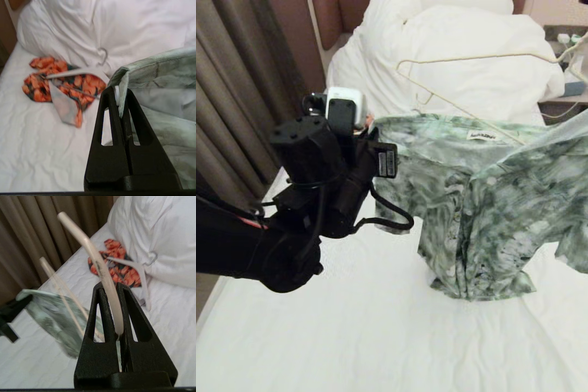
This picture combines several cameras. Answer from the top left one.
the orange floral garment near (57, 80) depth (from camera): 33.7 in
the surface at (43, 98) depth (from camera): 31.3 in
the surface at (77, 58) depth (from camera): 33.9 in
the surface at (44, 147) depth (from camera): 25.6 in
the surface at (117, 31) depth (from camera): 30.7 in
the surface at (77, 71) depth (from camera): 32.9 in
